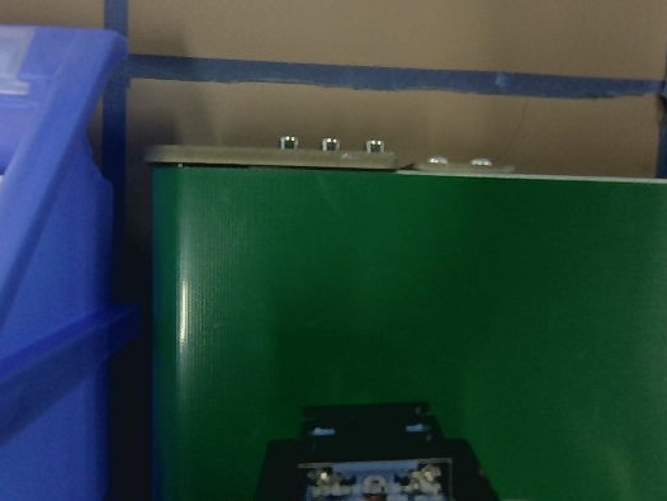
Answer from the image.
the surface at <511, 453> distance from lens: 0.196 m
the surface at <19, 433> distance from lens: 0.148 m
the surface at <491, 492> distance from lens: 0.126 m
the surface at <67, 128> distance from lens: 0.170 m
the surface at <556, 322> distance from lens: 0.195 m
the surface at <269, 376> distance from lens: 0.189 m
